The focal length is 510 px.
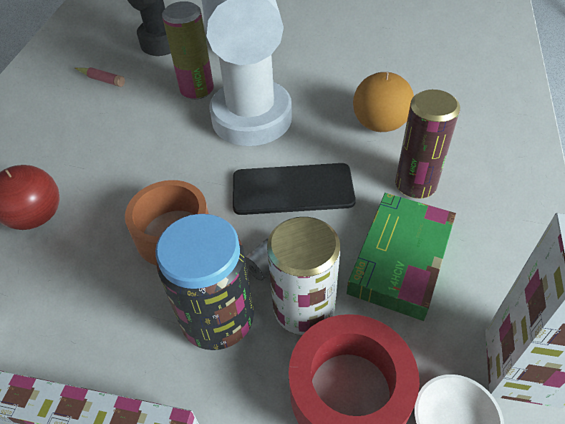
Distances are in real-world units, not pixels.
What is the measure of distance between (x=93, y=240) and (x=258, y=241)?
20.1cm

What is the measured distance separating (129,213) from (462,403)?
400 millimetres

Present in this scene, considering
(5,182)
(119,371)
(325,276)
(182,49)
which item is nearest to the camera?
(325,276)

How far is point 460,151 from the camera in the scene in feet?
2.284

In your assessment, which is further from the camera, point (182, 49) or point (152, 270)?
point (182, 49)

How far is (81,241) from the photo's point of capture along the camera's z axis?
62.3 cm

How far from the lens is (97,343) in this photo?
53.8cm

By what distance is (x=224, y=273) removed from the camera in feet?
1.427

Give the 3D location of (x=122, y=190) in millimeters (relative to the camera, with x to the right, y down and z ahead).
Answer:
(-209, -29, 674)

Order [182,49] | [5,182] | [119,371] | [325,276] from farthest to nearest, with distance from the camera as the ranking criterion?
[182,49], [5,182], [119,371], [325,276]

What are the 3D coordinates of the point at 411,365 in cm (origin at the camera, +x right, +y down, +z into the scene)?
(11.6, 13.8, 46.1)

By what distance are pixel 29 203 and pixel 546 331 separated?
54.0 cm

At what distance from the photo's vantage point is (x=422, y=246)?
1.861 ft

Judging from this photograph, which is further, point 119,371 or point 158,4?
point 158,4

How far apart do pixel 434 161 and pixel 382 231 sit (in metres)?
0.102

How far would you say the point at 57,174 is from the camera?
2.285 feet

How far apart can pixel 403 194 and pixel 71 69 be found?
1.907 ft

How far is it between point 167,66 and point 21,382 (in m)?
0.546

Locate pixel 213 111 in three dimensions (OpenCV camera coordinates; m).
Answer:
(-0.096, -0.140, 0.714)

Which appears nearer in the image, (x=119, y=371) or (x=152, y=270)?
(x=119, y=371)

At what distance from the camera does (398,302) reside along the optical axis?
532 mm

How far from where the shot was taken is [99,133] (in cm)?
74.6

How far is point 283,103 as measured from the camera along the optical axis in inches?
28.32
